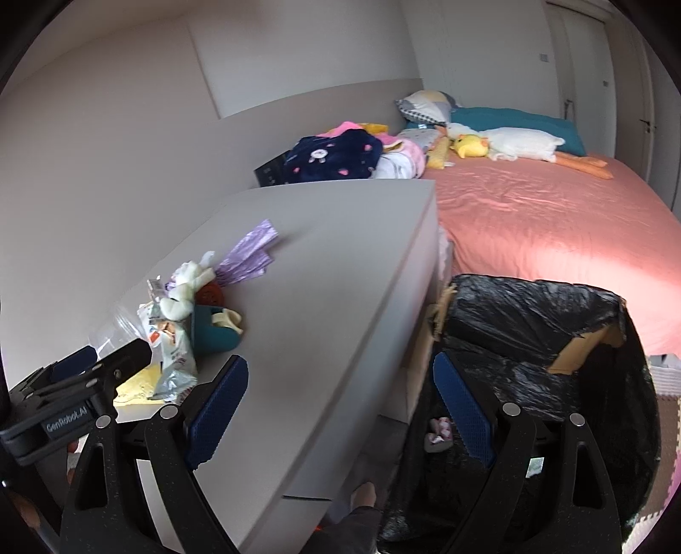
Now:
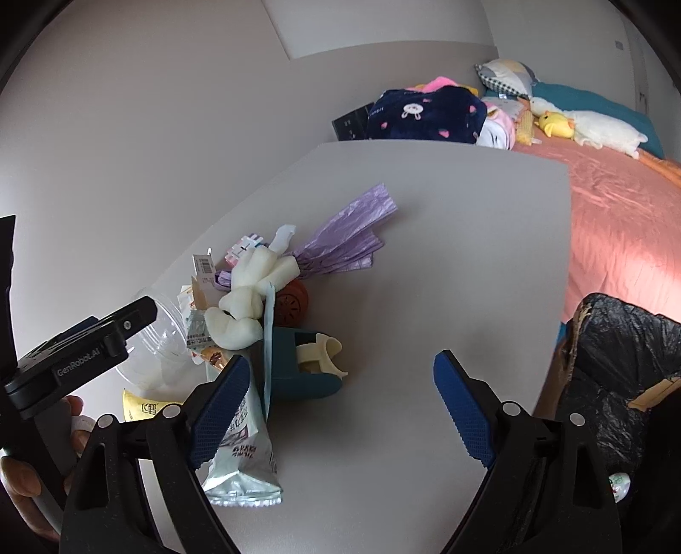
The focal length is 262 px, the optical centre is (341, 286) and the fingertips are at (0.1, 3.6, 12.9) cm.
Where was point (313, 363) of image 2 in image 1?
[221, 322]
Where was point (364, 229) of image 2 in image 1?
[257, 250]
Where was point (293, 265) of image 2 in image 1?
[210, 272]
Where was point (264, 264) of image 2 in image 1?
[193, 271]
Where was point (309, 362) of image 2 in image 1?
[218, 322]
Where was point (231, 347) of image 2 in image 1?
[175, 318]
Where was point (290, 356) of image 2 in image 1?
[207, 319]
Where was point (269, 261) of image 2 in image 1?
[196, 270]
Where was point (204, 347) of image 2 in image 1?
[159, 322]
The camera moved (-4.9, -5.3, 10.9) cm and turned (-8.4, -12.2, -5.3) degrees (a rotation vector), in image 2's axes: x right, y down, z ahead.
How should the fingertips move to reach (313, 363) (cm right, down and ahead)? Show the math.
Match in image 1: (221, 322)
Lens distortion: small
With the camera's turn undone = (221, 322) rotated by (8.4, 12.2, 5.3) degrees = (283, 274)
Shift in y = 274 - 363 = -89 px
Pixels from centre = 274 - 286 = -12 px
Depth = (focal length * move down - pixels from centre * move ahead) / shift = (262 * (-5.3) - (-12) * 10.9) / (-89) = (-1388.6 - (-130.8)) / (-89) = -1257.8 / (-89) = 14.1 cm
Right of the camera = (x - centre x) * depth / focal length = (313 - 341) * 14.1 / 262 = -1.5 cm
Down from the camera = (y - centre y) * depth / focal length = (363 - 286) * 14.1 / 262 = 4.1 cm
From the fingertips = (right, down, depth) - fingertips = (-1.5, 4.1, 14.1) - (0.1, 3.6, 12.9) = (-1.6, 0.5, 1.2) cm
Between the fingers? maybe
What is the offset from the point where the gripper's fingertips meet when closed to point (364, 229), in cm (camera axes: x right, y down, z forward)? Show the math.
Match in image 1: (257, 250)
Lens distortion: too large to triangulate
Depth by eye ≈ 21.2 cm
Right of the camera = (x - centre x) * depth / focal length = (364 - 341) * 21.2 / 262 = 1.9 cm
Down from the camera = (y - centre y) * depth / focal length = (229 - 286) * 21.2 / 262 = -4.6 cm
From the fingertips = (right, down, depth) - fingertips = (1.9, -4.6, 21.2) - (0.1, 3.6, 12.9) = (1.8, -8.2, 8.3) cm
Between the fingers? no
